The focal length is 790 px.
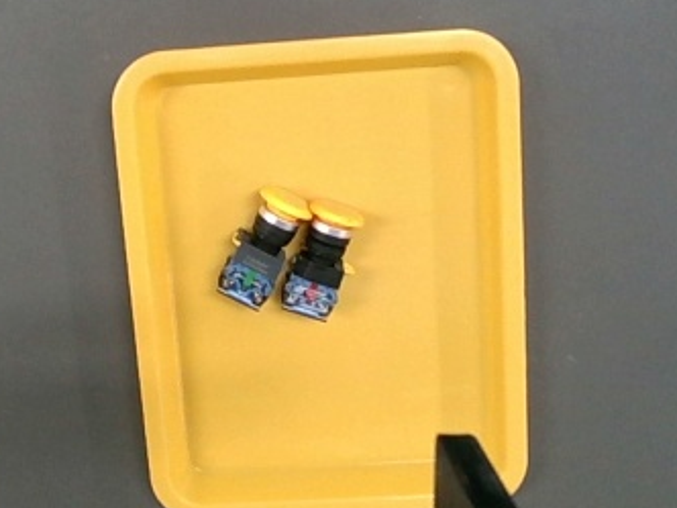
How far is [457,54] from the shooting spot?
51.5 centimetres

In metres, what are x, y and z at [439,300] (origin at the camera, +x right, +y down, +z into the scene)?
(0.069, 0.032, 0.574)

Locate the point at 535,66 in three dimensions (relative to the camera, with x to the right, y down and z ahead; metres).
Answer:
(0.131, -0.127, 0.542)

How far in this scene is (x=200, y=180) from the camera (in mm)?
540

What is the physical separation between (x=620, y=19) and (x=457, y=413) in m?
0.295

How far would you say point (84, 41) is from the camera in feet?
1.689

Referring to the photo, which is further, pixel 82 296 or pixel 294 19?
pixel 82 296

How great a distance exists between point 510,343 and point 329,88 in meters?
0.213

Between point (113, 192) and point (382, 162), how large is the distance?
0.190 m

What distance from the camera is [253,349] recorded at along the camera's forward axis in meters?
0.573

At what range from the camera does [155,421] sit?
56.1 cm

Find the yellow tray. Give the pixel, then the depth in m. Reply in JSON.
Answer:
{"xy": [176, 468], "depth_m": 0.578}

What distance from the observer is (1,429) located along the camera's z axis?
57.8cm

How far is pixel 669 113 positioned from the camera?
557 mm

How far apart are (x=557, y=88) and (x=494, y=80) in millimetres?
57

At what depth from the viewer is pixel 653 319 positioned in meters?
0.591

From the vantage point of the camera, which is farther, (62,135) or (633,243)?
(633,243)
